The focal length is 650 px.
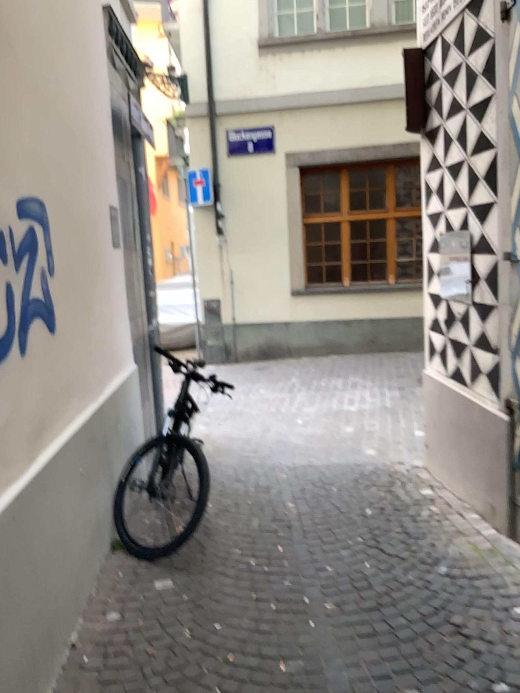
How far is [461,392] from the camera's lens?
3955 mm

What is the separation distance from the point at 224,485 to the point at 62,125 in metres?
2.58

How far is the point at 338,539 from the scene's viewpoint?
362 cm

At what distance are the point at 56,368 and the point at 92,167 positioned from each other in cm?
149

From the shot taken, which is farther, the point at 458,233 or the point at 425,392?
the point at 425,392

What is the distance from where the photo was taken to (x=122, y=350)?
447 cm

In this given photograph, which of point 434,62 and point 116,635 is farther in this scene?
point 434,62

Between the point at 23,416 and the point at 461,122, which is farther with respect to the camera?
the point at 461,122

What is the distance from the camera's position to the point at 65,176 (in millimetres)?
3189

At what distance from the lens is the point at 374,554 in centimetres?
340

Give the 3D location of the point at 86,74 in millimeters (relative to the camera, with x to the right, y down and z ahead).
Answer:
(-985, -1544, 3705)

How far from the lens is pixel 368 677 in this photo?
2.38 metres

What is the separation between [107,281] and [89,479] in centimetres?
142

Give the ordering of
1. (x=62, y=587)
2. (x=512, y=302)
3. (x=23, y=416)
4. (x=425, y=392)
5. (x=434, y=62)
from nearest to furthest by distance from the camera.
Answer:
(x=23, y=416)
(x=62, y=587)
(x=512, y=302)
(x=434, y=62)
(x=425, y=392)

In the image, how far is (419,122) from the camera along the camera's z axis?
4381mm

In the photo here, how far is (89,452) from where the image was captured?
3.17 meters

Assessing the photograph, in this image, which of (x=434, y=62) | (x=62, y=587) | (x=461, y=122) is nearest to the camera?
(x=62, y=587)

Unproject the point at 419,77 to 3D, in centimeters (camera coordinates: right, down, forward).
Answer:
(107, -179, 437)

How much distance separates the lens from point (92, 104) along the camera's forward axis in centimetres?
386

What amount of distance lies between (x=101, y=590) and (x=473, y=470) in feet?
7.12

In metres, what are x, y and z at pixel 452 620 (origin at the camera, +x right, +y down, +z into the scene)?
(0.81, 1.15, 2.71)

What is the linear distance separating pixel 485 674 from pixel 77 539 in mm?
1738

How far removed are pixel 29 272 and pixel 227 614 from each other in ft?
5.52
